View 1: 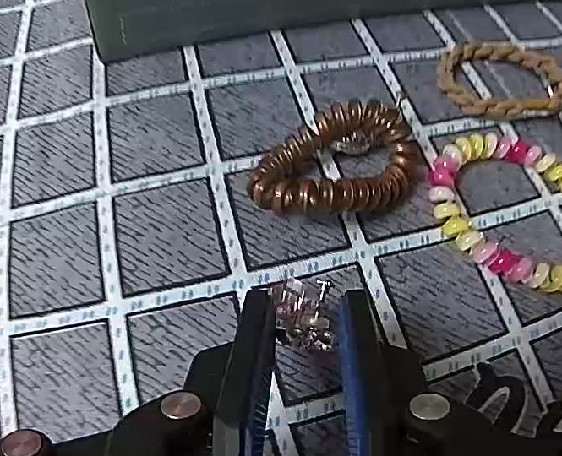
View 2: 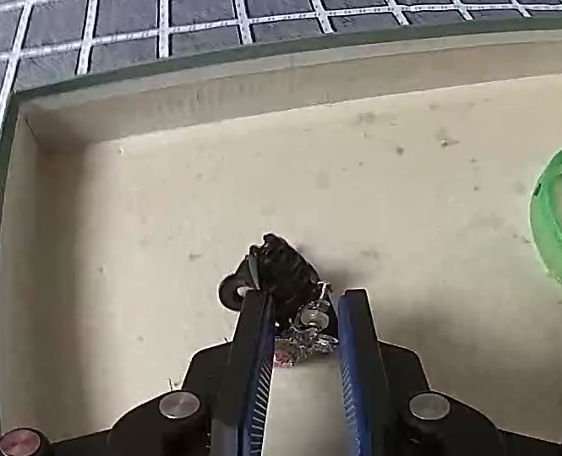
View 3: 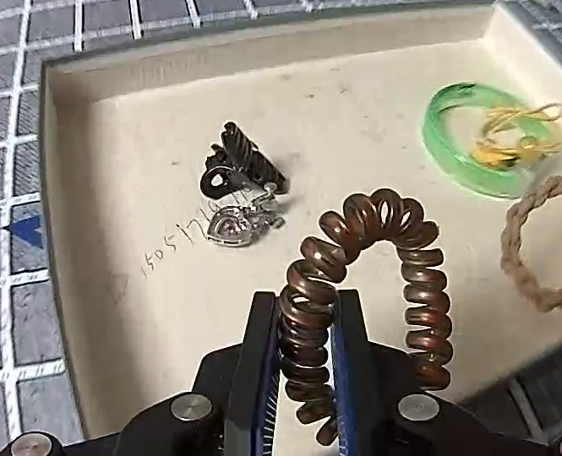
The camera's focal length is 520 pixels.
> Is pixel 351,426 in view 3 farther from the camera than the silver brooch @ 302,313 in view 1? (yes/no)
no
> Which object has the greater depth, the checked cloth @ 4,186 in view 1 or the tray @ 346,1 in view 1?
tray
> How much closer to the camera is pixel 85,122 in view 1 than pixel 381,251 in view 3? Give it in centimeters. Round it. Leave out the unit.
4
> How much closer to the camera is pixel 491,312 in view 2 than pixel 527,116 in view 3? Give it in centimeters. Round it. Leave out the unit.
10
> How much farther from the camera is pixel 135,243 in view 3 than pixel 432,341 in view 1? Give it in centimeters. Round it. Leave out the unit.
7
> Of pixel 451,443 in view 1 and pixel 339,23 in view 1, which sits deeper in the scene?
pixel 339,23 in view 1
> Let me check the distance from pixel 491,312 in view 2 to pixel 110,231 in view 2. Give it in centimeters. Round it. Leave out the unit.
13
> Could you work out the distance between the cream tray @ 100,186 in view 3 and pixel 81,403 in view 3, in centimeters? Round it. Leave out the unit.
11
